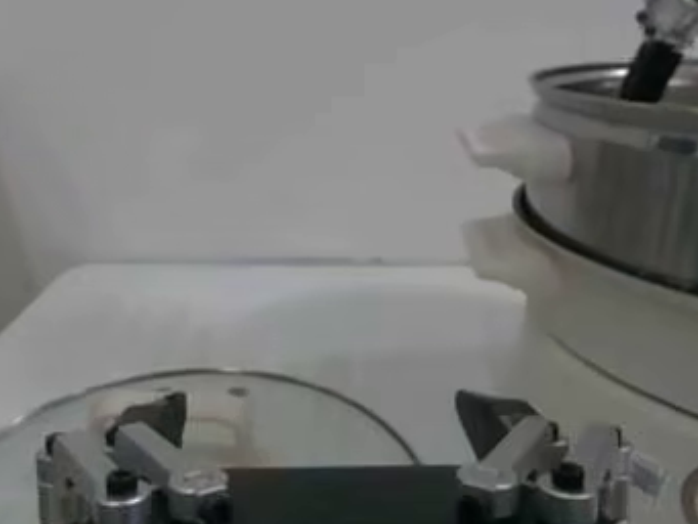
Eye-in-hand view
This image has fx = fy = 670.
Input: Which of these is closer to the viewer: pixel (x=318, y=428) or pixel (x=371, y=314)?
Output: pixel (x=318, y=428)
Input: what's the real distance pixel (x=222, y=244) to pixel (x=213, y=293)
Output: 0.084 m
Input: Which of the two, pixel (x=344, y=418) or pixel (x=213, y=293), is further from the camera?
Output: pixel (x=213, y=293)
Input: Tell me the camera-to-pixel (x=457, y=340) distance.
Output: 0.558 m
